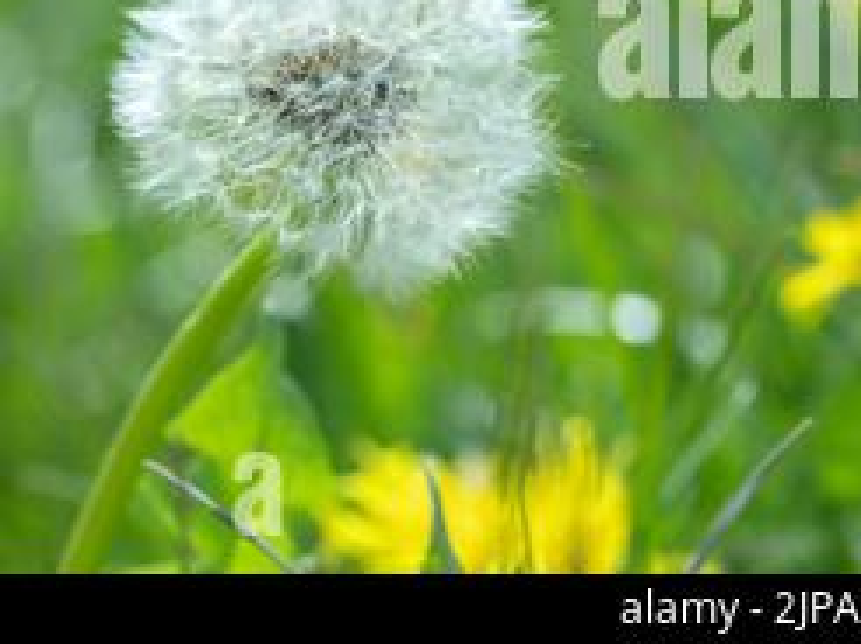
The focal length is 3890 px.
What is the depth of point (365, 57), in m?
0.37
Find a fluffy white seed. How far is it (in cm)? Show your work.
Pixel: (341, 92)
Edge pixels: (127, 43), (547, 138)
Size in the image = √((547 - 127)² + (138 - 43)²) = 431 px
Physical size ≈ 4.1 cm
Distance from the camera = focal length × physical size / size in the image = 3890 × 4.1 / 431 = 37.0 cm
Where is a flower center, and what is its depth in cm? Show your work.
Pixel: (334, 92)
Edge pixels: (250, 89), (411, 99)
Size in the image = √((411 - 250)² + (99 - 89)²) = 161 px
Physical size ≈ 1.5 cm
Distance from the camera = focal length × physical size / size in the image = 3890 × 1.5 / 161 = 36.2 cm
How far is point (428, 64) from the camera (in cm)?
36.9
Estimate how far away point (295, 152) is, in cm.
36.4
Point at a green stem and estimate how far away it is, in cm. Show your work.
Pixel: (162, 404)
Edge pixels: (61, 572), (264, 236)
Size in the image = √((264 - 61)² + (572 - 236)²) = 393 px
Physical size ≈ 3.8 cm
Distance from the camera = focal length × physical size / size in the image = 3890 × 3.8 / 393 = 37.6 cm
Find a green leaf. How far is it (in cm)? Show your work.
Pixel: (257, 432)
Edge pixels: (232, 362), (288, 544)
Size in the image = √((288 - 232)² + (544 - 362)²) = 190 px
Physical size ≈ 2.0 cm
Distance from the camera = focal length × physical size / size in the image = 3890 × 2.0 / 190 = 40.9 cm
